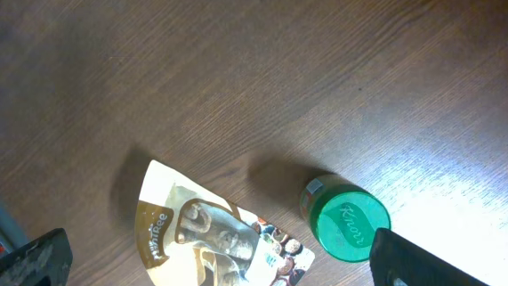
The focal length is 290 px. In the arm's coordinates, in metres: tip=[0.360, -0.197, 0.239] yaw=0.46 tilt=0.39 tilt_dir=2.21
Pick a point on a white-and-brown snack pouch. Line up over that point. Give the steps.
White-and-brown snack pouch: pixel (207, 237)
Spot straight below the gripper: (239, 157)
Offset right in the image: about -0.032 m
Offset up in the image: about -0.082 m
Image right, in the arm's axes = (cos(yaw), sin(yaw)) = (cos(0.46), sin(0.46)) = (0.896, 0.444)
Image up, in the arm's axes = (-sin(yaw), cos(yaw)) = (-0.444, 0.896)
Move = offset right * image right + offset up * image up = -0.032 * (0.896, 0.444) + (-0.082) * (-0.444, 0.896) = (0.008, -0.088) m
Goal = tip + move = (0.360, -0.197) + (0.008, -0.088) = (0.368, -0.285) m
Distance to move = sqrt(0.008^2 + (-0.088)^2) = 0.088 m
Already lined up (within 0.02 m)? 0.088 >= 0.02, so no
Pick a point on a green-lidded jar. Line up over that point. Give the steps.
Green-lidded jar: pixel (348, 221)
Spot straight below the gripper: (239, 157)
Offset right in the image: about 0.099 m
Offset up in the image: about -0.046 m
Image right, in the arm's axes = (cos(yaw), sin(yaw)) = (cos(0.46), sin(0.46)) = (0.896, 0.444)
Image up, in the arm's axes = (-sin(yaw), cos(yaw)) = (-0.444, 0.896)
Move = offset right * image right + offset up * image up = 0.099 * (0.896, 0.444) + (-0.046) * (-0.444, 0.896) = (0.109, 0.003) m
Goal = tip + move = (0.360, -0.197) + (0.109, 0.003) = (0.469, -0.194) m
Distance to move = sqrt(0.109^2 + 0.003^2) = 0.109 m
Already lined up (within 0.02 m)? 0.109 >= 0.02, so no
